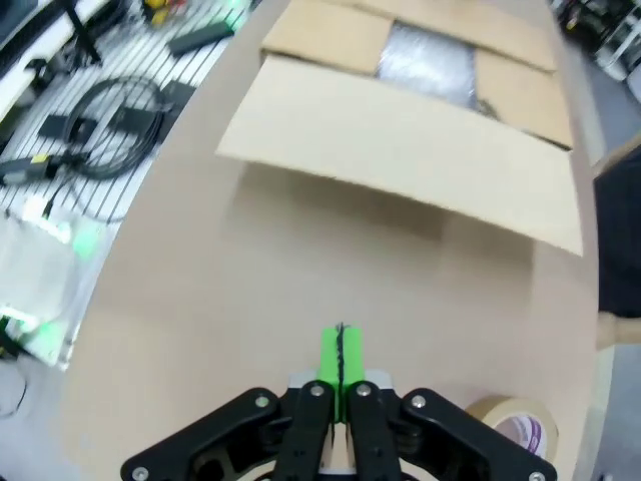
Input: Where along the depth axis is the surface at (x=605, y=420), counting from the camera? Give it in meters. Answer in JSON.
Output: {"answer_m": 1.128}
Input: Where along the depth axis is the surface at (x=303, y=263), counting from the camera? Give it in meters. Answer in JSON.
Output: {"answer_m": 0.363}
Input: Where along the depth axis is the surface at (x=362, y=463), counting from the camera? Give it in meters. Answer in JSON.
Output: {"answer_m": 0.074}
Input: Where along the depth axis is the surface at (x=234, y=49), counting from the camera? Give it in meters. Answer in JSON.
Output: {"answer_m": 0.462}
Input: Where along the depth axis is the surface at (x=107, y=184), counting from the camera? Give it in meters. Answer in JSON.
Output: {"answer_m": 0.538}
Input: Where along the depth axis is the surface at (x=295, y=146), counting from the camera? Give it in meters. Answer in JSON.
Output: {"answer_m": 0.280}
